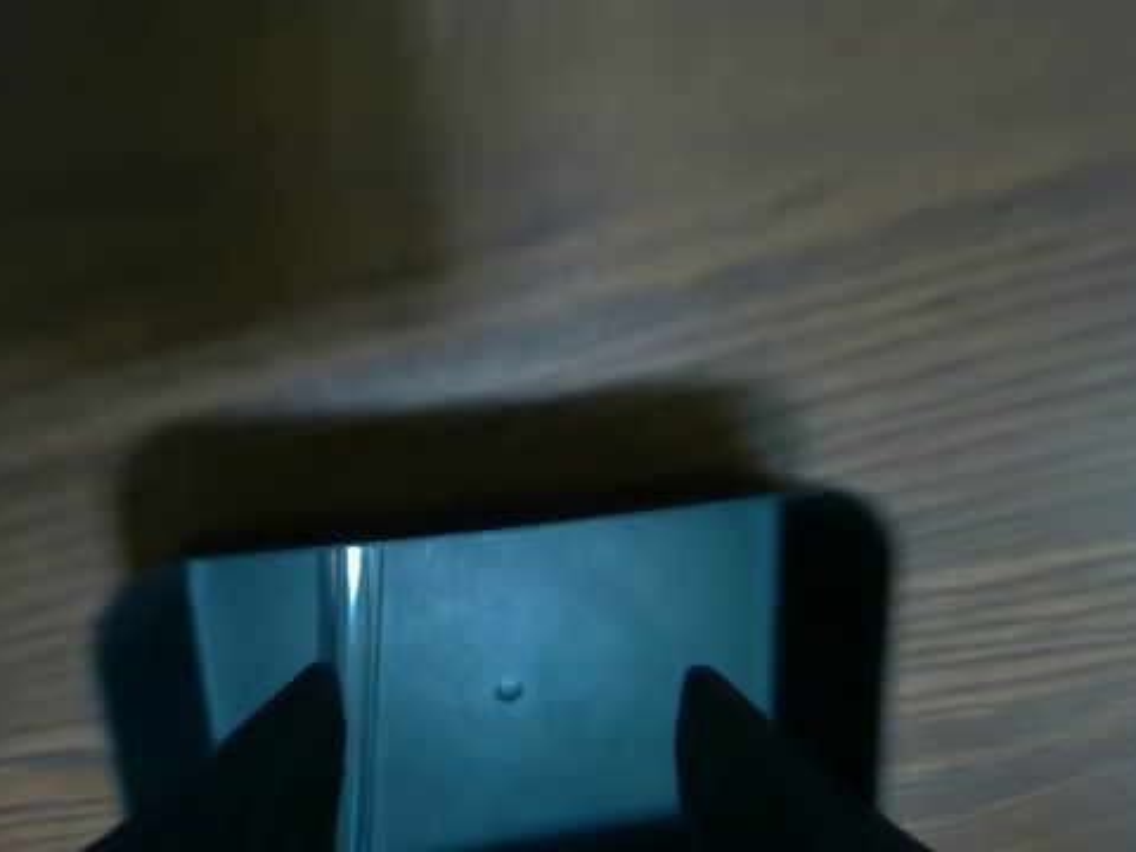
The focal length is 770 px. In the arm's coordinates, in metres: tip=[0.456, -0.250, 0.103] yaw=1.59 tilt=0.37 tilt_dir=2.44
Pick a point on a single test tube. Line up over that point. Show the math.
Single test tube: pixel (351, 652)
Spot straight below the gripper: (428, 484)
Gap right in the image ~ -0.022 m
Gap up in the image ~ -0.047 m
Image right, in the arm's axes = (cos(yaw), sin(yaw)) = (cos(1.59), sin(1.59)) = (-0.019, 1.000)
Image up, in the arm's axes = (-sin(yaw), cos(yaw)) = (-1.000, -0.019)
Move = gap right * image right + gap up * image up = -0.022 * (-0.019, 1.000) + (-0.047) * (-1.000, -0.019) = (0.047, -0.021) m
New position = tip + move = (0.456, -0.250) + (0.047, -0.021) = (0.503, -0.271) m
Distance to move = sqrt(0.047**2 + (-0.021)**2) = 0.051 m
Lined up before the move (within 0.02 m)? 0.051 >= 0.02, so no
